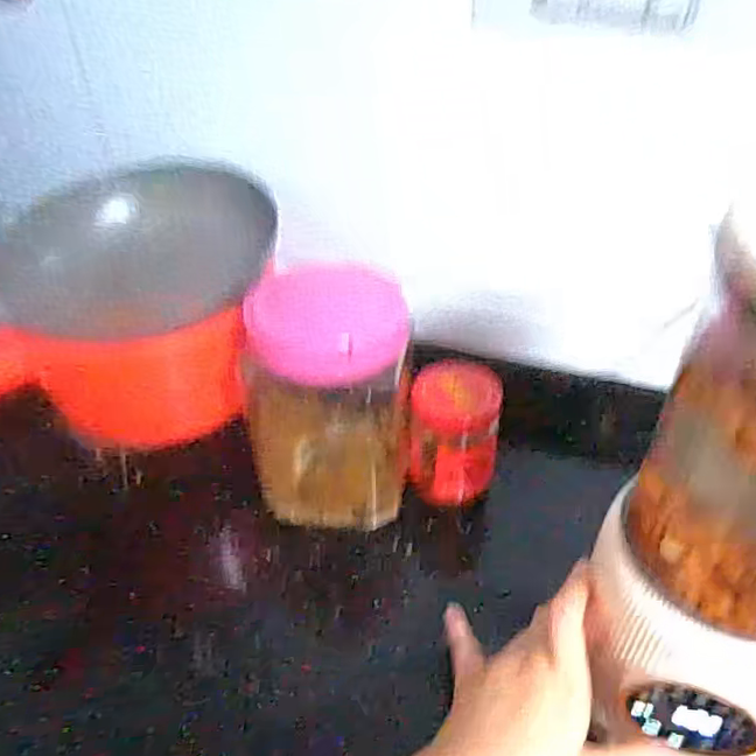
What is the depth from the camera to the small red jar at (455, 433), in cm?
53.9
